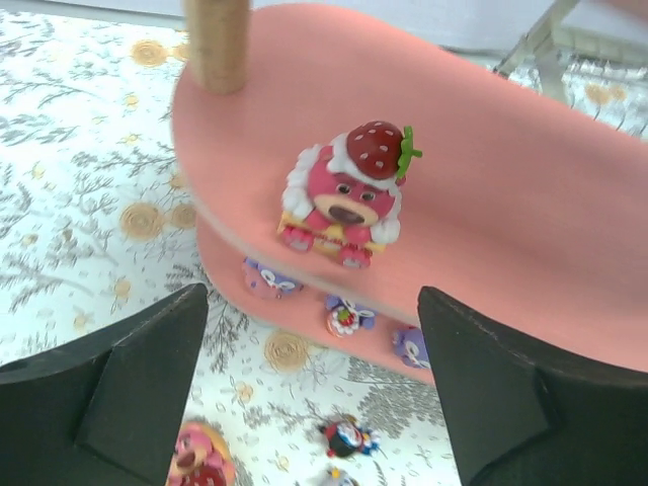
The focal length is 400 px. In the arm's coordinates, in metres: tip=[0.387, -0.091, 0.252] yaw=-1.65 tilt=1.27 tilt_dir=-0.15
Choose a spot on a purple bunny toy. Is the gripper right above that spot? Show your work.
Purple bunny toy: pixel (410, 348)
Spot straight below the gripper: (255, 360)
Offset right in the image ~ 0.118 m
Offset up in the image ~ 0.005 m
Image right, in the arm's axes = (cos(yaw), sin(yaw)) = (cos(-1.65), sin(-1.65)) = (-0.079, -0.997)
Image up, in the arm's axes = (-sin(yaw), cos(yaw)) = (0.997, -0.079)
Move = offset right * image right + offset up * image up = 0.118 * (-0.079, -0.997) + 0.005 * (0.997, -0.079) = (-0.004, -0.118) m
Target = tip + move = (0.387, -0.091) + (-0.004, -0.118) = (0.383, -0.209) m
Distance to move = sqrt((-0.004)**2 + (-0.118)**2) = 0.118 m
Lined up (within 0.02 m)? 0.118 >= 0.02, so no
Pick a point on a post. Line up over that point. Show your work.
Post: pixel (217, 22)
Spot straight below the gripper: (255, 360)
Offset right in the image ~ -0.047 m
Offset up in the image ~ 0.112 m
Image right, in the arm's axes = (cos(yaw), sin(yaw)) = (cos(-1.65), sin(-1.65)) = (-0.079, -0.997)
Image up, in the arm's axes = (-sin(yaw), cos(yaw)) = (0.997, -0.079)
Move = offset right * image right + offset up * image up = -0.047 * (-0.079, -0.997) + 0.112 * (0.997, -0.079) = (0.115, 0.038) m
Target = tip + move = (0.387, -0.091) + (0.115, 0.038) = (0.502, -0.053) m
Distance to move = sqrt(0.115**2 + 0.038**2) = 0.121 m
Lined up to begin with (within 0.02 m)? 0.121 >= 0.02, so no
